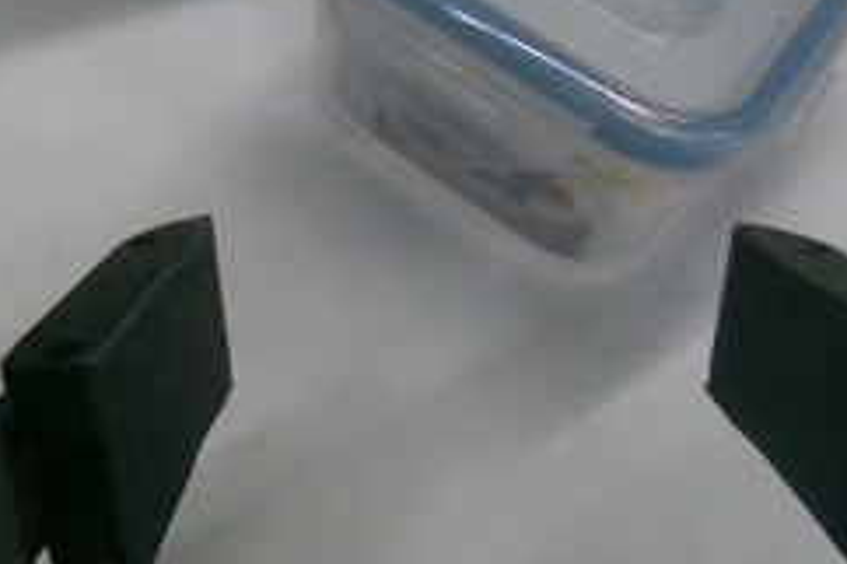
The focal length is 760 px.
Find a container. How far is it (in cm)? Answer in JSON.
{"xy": [586, 22], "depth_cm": 12.2}
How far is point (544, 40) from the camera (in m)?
0.119
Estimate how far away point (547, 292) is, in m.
0.153
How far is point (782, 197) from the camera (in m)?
0.176
